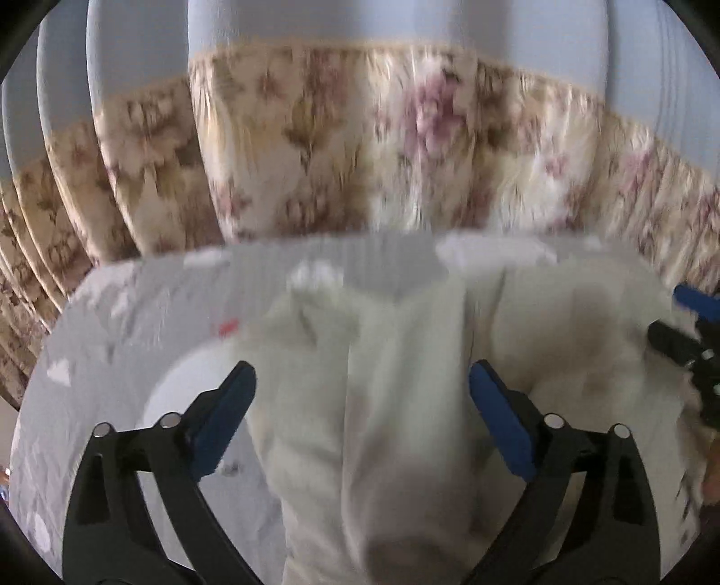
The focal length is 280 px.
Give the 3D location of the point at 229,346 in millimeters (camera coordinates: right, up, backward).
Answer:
(-114, -52, -223)

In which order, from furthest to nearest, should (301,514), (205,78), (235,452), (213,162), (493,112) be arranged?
(493,112) → (213,162) → (205,78) → (235,452) → (301,514)

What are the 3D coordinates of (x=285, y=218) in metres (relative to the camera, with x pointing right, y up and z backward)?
(-0.099, 0.093, -0.355)

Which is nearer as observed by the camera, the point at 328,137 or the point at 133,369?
the point at 133,369

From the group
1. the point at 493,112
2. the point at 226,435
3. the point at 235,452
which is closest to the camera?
the point at 226,435

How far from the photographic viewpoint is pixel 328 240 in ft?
1.10

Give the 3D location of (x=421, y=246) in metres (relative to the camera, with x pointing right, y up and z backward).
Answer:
(0.074, 0.049, -0.324)

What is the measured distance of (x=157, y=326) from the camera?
236 millimetres

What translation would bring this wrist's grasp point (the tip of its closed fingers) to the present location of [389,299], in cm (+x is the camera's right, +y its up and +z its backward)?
(2.8, 2.4, -13.2)

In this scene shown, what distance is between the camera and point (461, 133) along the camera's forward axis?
1.009 ft

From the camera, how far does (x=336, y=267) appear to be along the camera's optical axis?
0.30m

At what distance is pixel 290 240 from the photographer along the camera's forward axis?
0.34m

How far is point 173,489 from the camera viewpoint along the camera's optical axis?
1.57 inches

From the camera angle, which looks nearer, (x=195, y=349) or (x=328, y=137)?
(x=195, y=349)

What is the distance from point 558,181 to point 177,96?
0.61 metres

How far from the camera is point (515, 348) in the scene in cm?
17.6

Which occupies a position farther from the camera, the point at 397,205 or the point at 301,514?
the point at 397,205

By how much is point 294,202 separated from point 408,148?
0.17 meters

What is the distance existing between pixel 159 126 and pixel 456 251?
45.0 centimetres

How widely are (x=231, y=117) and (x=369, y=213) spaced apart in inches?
10.67

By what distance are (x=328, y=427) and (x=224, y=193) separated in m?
0.28

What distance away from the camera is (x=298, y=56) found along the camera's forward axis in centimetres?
23.6

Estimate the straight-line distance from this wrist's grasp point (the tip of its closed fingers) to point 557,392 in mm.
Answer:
143

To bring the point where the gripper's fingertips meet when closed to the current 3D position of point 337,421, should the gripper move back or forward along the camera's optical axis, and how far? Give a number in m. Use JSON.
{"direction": "forward", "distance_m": 0.045}

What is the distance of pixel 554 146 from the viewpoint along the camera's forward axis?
31.9 centimetres

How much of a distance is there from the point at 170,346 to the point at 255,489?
15.9 centimetres

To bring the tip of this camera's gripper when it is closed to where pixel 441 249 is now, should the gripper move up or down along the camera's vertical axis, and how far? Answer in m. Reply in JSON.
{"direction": "up", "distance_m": 0.080}
